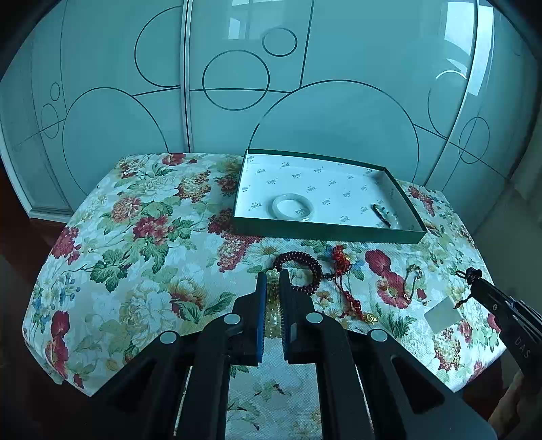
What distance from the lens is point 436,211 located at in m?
0.411

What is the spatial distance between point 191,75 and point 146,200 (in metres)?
0.297

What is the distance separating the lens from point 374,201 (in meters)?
0.390

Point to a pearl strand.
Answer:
(272,314)

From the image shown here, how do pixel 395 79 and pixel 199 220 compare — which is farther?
pixel 395 79

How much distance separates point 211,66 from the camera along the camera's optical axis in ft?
1.102

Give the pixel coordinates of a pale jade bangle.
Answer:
(292, 207)

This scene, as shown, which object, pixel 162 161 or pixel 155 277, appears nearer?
pixel 155 277

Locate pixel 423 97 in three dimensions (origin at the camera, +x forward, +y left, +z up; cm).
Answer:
(34.5, -38.1, 32.8)

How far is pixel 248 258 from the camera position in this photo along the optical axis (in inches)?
10.58

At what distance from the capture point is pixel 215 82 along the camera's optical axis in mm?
366

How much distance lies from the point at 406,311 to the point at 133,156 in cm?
65.8

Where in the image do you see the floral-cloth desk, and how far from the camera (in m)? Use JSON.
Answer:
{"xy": [142, 244], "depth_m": 0.260}

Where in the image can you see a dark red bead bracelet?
[300, 268]

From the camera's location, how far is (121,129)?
1.380 feet

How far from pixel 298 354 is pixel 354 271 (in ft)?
0.769

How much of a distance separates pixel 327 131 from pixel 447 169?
0.478m

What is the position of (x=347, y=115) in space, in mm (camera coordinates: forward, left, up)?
(417, -174, 262)

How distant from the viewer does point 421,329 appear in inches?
8.11

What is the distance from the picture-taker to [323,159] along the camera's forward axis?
0.428 metres

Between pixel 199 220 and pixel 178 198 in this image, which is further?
pixel 178 198
